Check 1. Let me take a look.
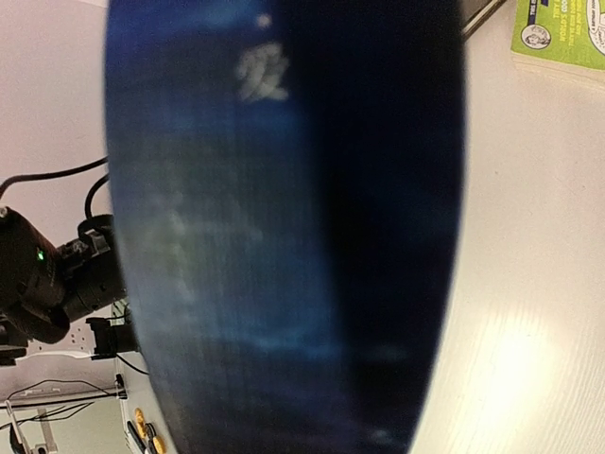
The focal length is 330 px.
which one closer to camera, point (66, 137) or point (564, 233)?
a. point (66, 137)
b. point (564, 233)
b. point (564, 233)
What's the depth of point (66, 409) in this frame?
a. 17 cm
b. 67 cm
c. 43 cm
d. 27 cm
b. 67 cm
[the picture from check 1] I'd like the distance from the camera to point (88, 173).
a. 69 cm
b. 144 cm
a. 69 cm
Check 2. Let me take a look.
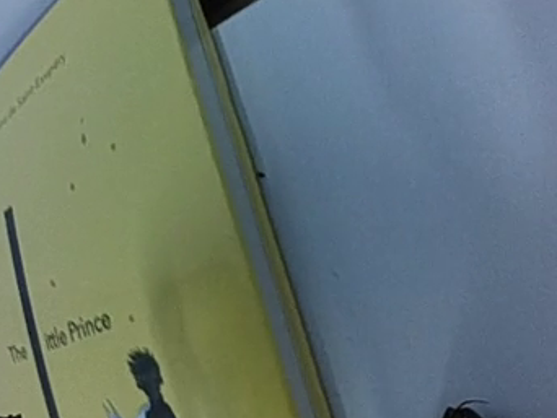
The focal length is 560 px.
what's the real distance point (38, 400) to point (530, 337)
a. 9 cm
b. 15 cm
b. 15 cm
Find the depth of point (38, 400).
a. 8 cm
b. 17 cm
b. 17 cm
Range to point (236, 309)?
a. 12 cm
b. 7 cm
a. 12 cm
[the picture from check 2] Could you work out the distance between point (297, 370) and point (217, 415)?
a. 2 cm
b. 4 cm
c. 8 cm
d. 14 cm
a. 2 cm
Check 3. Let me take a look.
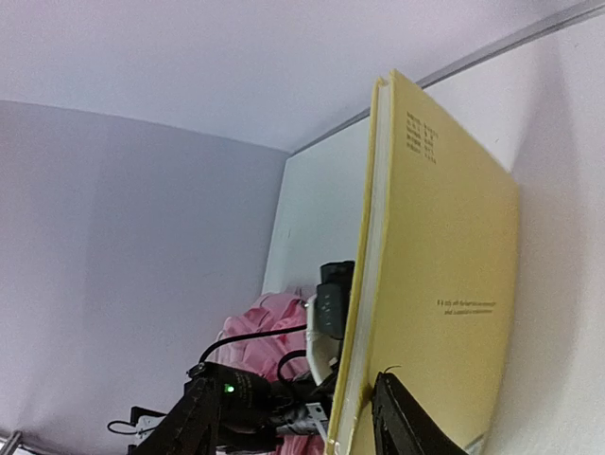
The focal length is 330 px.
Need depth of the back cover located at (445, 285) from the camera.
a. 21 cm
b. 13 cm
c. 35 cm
b. 13 cm
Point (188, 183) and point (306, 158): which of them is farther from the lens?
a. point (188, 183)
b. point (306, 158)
a. point (188, 183)
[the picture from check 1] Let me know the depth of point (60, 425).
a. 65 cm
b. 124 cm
a. 65 cm
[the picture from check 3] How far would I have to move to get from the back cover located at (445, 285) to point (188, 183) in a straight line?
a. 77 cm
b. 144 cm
a. 77 cm
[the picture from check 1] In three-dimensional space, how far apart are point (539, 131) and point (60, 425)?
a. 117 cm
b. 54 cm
a. 117 cm
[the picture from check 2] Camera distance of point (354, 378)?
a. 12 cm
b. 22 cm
a. 12 cm
